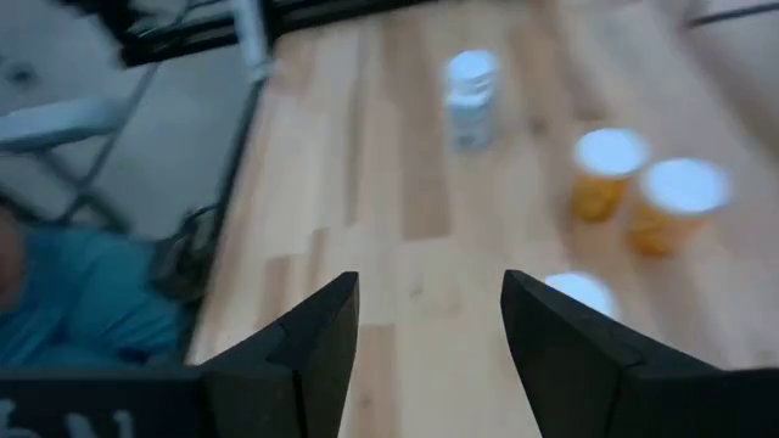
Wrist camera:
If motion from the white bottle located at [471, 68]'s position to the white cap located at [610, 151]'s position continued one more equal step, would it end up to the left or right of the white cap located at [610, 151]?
right

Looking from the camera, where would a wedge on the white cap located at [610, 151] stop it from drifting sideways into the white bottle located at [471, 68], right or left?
left

